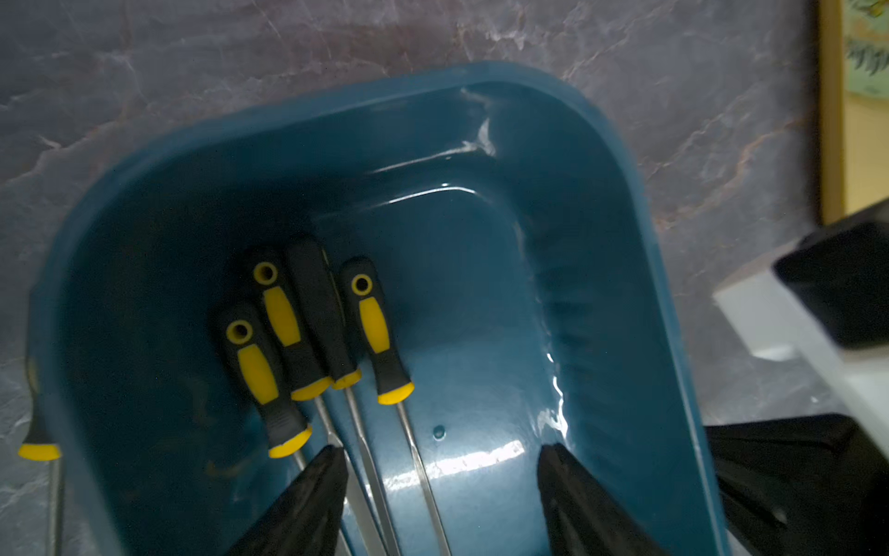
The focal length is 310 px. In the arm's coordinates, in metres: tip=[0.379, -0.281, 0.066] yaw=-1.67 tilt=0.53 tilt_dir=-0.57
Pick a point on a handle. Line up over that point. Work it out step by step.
Handle: at (359, 282)
Where the gripper would land: (411, 394)
Gap right in the picture ≈ -0.024 m
Gap up in the picture ≈ 0.050 m
Picture right, in the arm's axes = (cos(yaw), sin(yaw)) = (cos(-1.67), sin(-1.67)) = (-0.099, -0.995)
Picture up, in the arm's axes = (-sin(yaw), cos(yaw)) = (0.995, -0.099)
Move = gap right · picture right + gap up · picture up = -0.024 · (-0.099, -0.995) + 0.050 · (0.995, -0.099) = (0.052, 0.019) m
Goal = tip + move = (0.379, -0.281) + (0.052, 0.019) = (0.431, -0.262) m
Distance to move = √(0.052² + 0.019²) = 0.055 m
Lined up to begin with (within 0.02 m)? 0.055 ≥ 0.02, so no
